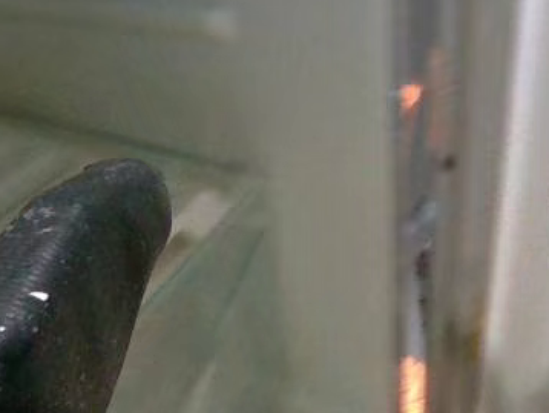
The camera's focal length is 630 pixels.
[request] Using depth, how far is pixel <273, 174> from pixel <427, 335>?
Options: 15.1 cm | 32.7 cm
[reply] 15.1 cm
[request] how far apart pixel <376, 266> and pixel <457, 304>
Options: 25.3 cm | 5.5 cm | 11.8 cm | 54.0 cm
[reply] 5.5 cm
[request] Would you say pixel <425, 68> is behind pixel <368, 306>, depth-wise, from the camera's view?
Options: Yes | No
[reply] No
